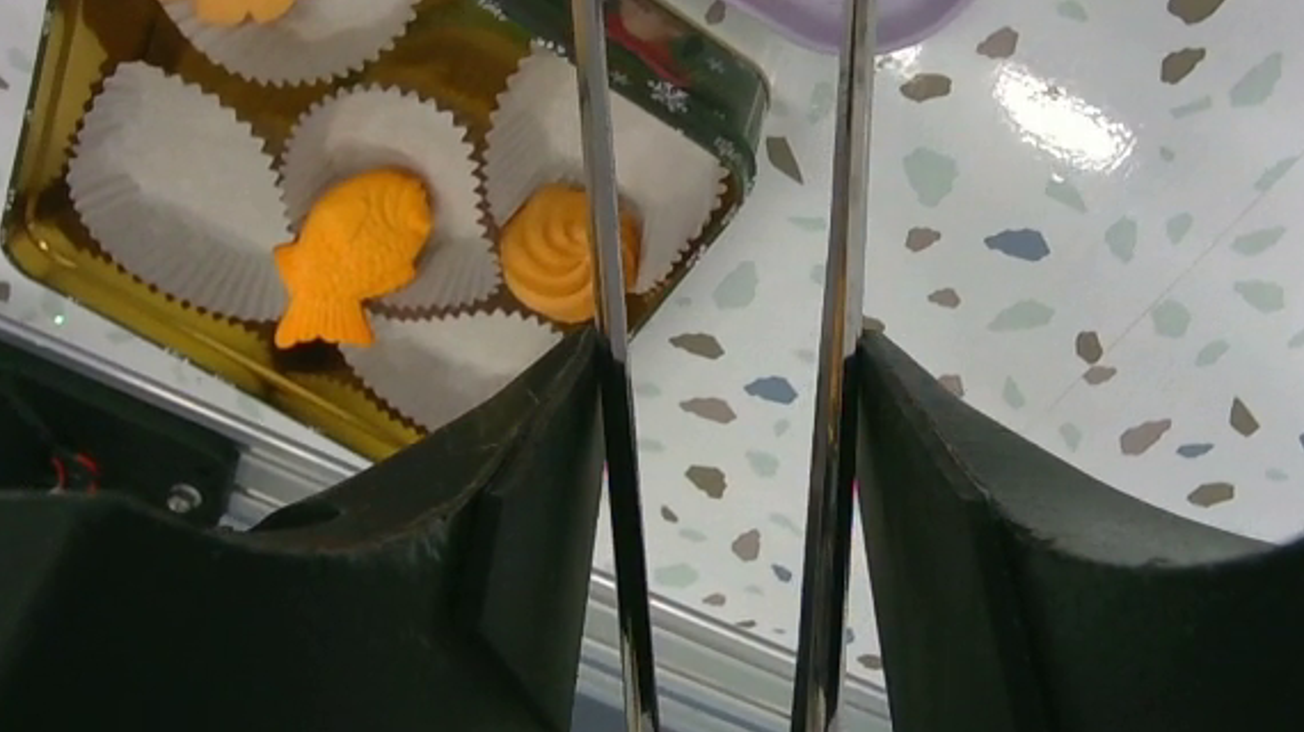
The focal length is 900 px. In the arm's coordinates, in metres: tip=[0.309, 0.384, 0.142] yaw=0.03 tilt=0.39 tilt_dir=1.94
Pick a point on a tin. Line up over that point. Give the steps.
Tin: at (72, 223)
Where the gripper would land: (792, 83)
Offset right in the image ≈ -0.225 m
Offset up in the image ≈ -0.044 m
Image right, in the arm's axes = (cos(yaw), sin(yaw)) = (cos(0.03), sin(0.03)) = (1.000, 0.030)
Image up, in the arm's axes = (-sin(yaw), cos(yaw)) = (-0.030, 1.000)
Move = offset right × image right + offset up × image up = -0.225 × (1.000, 0.030) + (-0.044) × (-0.030, 1.000) = (-0.224, -0.051) m
New position = tip + move = (0.309, 0.384) + (-0.224, -0.051) = (0.085, 0.333) m
Distance to move = √((-0.224)² + (-0.051)²) = 0.230 m
Lined up before the move (within 0.02 m)? 0.230 ≥ 0.02, so no
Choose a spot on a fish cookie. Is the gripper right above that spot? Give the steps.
Fish cookie: at (353, 261)
Where the gripper would land: (792, 83)
Offset right in the image ≈ -0.130 m
Offset up in the image ≈ -0.051 m
Image right, in the arm's axes = (cos(yaw), sin(yaw)) = (cos(0.03), sin(0.03)) = (1.000, 0.030)
Image up, in the arm's axes = (-sin(yaw), cos(yaw)) = (-0.030, 1.000)
Move = offset right × image right + offset up × image up = -0.130 × (1.000, 0.030) + (-0.051) × (-0.030, 1.000) = (-0.128, -0.055) m
New position = tip + move = (0.309, 0.384) + (-0.128, -0.055) = (0.181, 0.329) m
Distance to move = √((-0.128)² + (-0.055)²) = 0.139 m
Lined up (within 0.02 m)? 0.139 ≥ 0.02, so no
